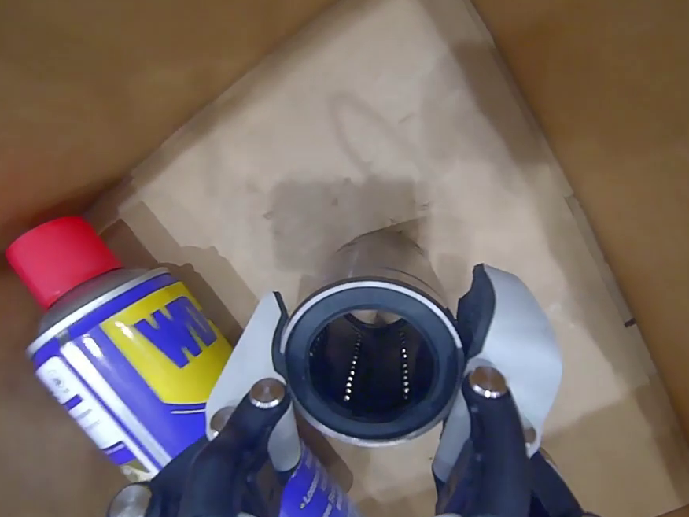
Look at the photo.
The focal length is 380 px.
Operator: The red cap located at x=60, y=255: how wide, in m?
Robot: ~0.031 metres
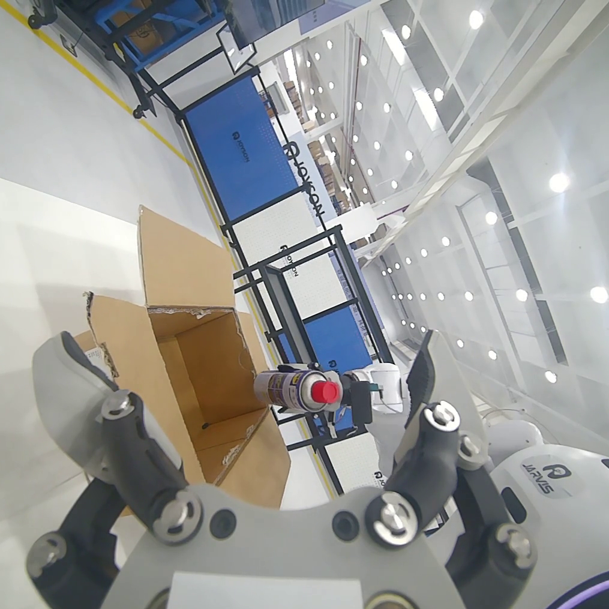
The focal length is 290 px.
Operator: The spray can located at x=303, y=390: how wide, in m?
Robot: ~0.062 metres
